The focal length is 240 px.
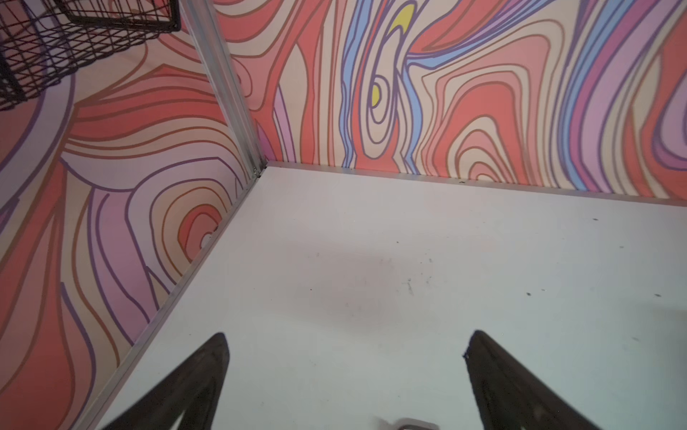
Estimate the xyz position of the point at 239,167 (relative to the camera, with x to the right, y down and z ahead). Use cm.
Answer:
(-23.3, -9.0, 52.7)

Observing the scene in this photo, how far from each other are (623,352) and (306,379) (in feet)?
1.125

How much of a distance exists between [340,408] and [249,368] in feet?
0.361

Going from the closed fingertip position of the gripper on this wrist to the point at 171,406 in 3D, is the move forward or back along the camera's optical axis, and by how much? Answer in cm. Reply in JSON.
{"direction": "back", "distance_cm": 2.9}

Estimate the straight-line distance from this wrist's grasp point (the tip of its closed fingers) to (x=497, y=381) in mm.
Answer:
52

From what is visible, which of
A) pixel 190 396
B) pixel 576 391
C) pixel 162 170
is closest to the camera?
pixel 190 396

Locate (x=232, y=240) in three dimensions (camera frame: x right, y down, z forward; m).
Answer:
(-0.187, 0.045, 0.395)

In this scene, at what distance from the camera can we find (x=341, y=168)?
0.518 metres

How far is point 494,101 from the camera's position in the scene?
38.1 cm

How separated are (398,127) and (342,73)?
0.130 m

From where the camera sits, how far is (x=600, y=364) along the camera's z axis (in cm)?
25.2

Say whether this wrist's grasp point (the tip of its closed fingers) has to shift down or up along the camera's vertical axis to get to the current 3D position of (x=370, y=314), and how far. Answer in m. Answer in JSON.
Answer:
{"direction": "down", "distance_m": 0.070}

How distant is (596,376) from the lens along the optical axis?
0.807 feet

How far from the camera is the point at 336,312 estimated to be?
1.007 ft

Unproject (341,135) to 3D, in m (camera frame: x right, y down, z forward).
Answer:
(-0.009, -0.140, 0.479)

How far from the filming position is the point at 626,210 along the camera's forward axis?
0.381 m

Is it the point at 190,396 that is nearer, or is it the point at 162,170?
the point at 190,396

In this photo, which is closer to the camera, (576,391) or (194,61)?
(576,391)

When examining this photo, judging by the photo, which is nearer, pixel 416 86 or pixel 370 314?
pixel 370 314

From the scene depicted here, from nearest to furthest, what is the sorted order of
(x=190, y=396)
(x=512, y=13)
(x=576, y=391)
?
1. (x=190, y=396)
2. (x=576, y=391)
3. (x=512, y=13)

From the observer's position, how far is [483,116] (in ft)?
1.308

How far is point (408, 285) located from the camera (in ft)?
1.060

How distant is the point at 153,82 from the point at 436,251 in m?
0.456

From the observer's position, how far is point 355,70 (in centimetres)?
39.7

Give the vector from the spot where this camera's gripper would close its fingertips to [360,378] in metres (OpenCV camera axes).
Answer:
(0.016, 0.118, 0.164)

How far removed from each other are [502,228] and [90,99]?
55.8 cm

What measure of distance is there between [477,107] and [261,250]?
1.344 feet
